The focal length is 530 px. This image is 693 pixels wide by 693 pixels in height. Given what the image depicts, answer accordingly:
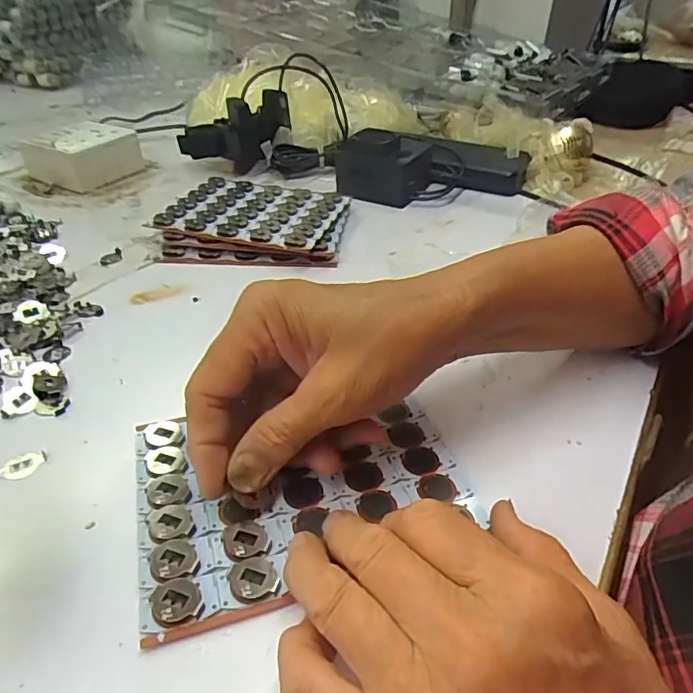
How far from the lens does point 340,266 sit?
428 millimetres

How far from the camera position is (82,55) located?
870mm

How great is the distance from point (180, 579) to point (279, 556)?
4.0 cm

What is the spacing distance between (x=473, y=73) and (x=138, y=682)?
0.651 meters

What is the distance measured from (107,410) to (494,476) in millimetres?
210

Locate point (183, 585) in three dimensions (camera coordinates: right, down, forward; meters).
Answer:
(-0.064, 0.095, 0.210)

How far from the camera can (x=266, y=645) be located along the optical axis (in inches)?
7.85

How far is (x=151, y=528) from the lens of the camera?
23.2 cm

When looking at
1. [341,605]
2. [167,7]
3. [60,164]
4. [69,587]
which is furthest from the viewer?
[167,7]

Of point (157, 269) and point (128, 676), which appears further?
point (157, 269)

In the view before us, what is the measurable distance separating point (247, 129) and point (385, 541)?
0.487 meters

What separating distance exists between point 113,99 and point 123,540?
76.7 centimetres

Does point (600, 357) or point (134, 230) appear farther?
point (134, 230)

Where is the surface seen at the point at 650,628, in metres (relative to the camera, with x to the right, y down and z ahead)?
(0.122, 0.114, 0.214)

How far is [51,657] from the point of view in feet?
0.640

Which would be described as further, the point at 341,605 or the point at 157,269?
the point at 157,269

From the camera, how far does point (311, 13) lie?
2.707 ft

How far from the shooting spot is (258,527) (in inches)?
9.23

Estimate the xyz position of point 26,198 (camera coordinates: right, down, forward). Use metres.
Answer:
(-0.315, -0.145, 0.523)

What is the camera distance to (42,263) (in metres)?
0.413

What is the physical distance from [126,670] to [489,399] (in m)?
0.215

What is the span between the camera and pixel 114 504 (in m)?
0.246

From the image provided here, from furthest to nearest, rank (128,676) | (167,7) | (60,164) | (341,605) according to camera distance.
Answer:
1. (167,7)
2. (60,164)
3. (128,676)
4. (341,605)
